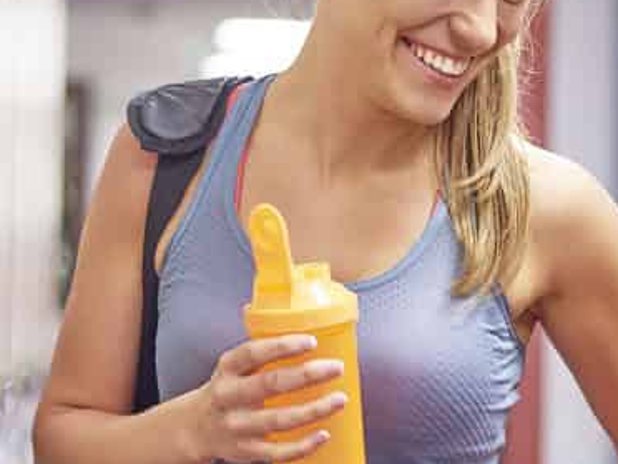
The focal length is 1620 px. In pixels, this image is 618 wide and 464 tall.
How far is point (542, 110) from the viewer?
532 centimetres

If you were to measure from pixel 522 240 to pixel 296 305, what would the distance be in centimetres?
31

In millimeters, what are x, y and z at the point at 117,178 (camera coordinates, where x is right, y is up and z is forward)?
(-172, 48, 1470)

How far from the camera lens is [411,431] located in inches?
52.6

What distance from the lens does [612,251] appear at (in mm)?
1472

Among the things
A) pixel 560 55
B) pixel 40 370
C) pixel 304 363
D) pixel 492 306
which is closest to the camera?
pixel 304 363

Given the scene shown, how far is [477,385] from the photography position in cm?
136

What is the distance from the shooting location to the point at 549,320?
1.50 m

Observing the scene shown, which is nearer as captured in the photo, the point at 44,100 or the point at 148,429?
the point at 148,429

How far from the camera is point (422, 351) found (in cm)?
134

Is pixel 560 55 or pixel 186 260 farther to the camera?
pixel 560 55

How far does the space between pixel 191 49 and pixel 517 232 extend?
791 cm

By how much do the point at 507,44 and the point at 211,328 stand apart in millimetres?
361

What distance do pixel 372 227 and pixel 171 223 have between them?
0.18 metres

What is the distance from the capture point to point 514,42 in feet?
4.82

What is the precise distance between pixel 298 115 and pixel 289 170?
0.19 ft

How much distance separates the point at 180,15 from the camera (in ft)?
30.1

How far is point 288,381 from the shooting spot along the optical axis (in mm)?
1150

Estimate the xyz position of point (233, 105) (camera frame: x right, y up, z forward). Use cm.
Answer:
(-7, 12, 150)

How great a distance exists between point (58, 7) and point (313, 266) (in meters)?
3.59

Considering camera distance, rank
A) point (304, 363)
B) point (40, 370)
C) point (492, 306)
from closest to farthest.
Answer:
point (304, 363) → point (492, 306) → point (40, 370)

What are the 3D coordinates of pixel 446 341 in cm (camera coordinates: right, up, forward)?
(12, -9, 135)

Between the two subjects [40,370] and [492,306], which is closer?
[492,306]
